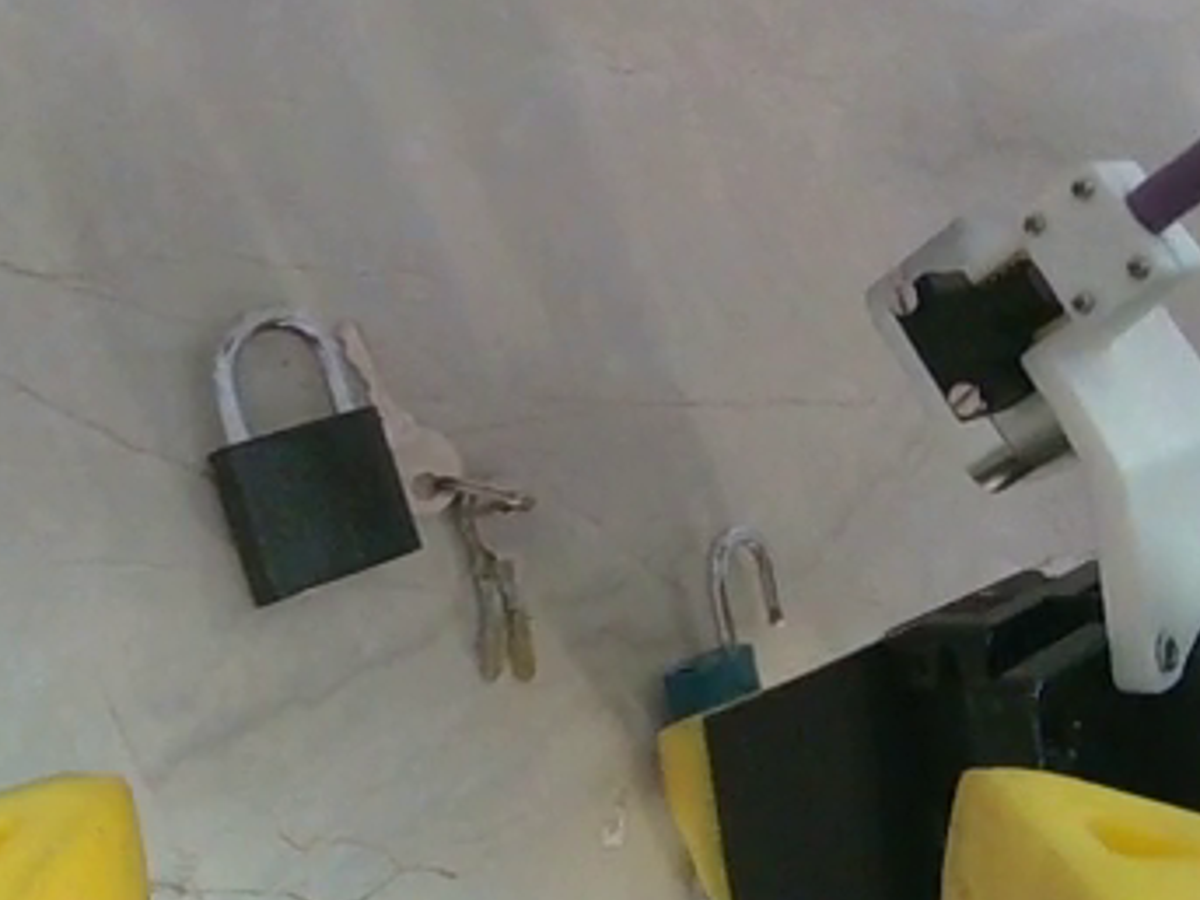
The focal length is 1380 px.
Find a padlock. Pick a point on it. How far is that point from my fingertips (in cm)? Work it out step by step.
Where the fingertips would meet: pixel (544, 847), depth ≈ 9.3 cm
Padlock: pixel (316, 506), depth ≈ 24.0 cm
Ahead = object depth - fingertip depth = 24.0 - 9.3 = 14.7 cm
Right of the fingertips ≈ -3.8 cm
Down from the fingertips ≈ -0.4 cm
Straight-line distance = √(ahead² + right² + down²) = √(14.7² + (-3.8)² + (-0.4)²) = 15.2 cm
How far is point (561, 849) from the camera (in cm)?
26.2
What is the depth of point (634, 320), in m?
0.307
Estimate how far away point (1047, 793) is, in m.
0.084
